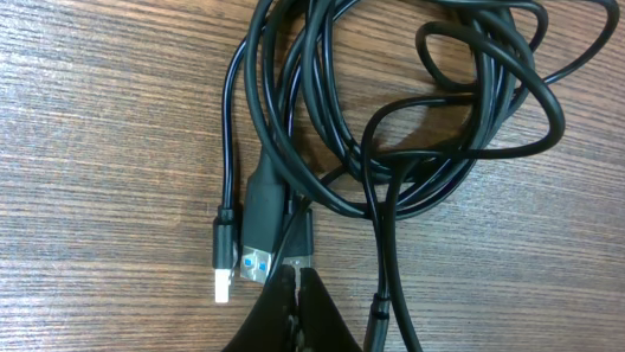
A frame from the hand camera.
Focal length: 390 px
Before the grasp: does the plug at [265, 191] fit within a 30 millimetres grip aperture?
yes
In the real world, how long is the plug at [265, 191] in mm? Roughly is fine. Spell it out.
forty-four millimetres
